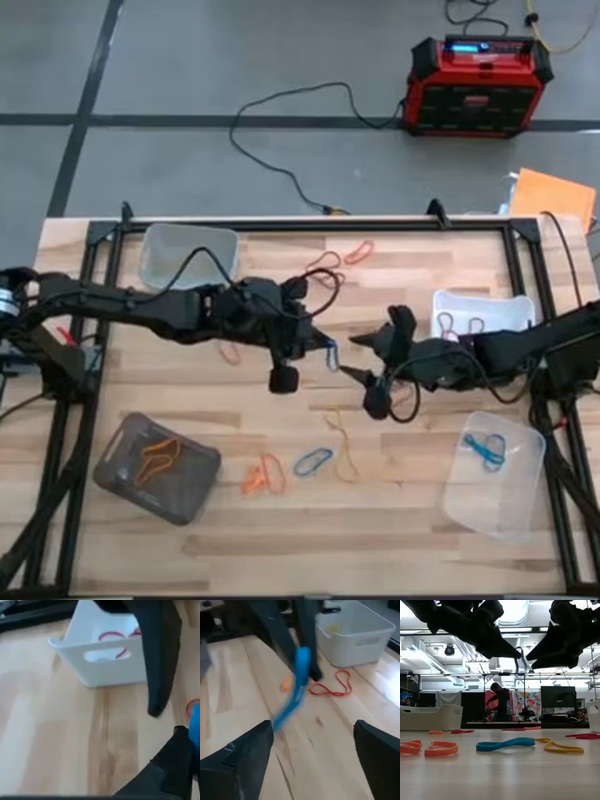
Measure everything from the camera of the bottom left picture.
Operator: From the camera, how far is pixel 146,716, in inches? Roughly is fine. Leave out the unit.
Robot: 13
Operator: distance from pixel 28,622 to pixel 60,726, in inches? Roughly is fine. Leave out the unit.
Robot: 10
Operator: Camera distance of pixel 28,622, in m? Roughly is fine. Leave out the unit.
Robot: 0.54
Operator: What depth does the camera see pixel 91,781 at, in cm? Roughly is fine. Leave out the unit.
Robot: 31
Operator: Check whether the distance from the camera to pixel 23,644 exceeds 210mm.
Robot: yes
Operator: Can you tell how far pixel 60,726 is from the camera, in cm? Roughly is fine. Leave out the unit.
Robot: 37
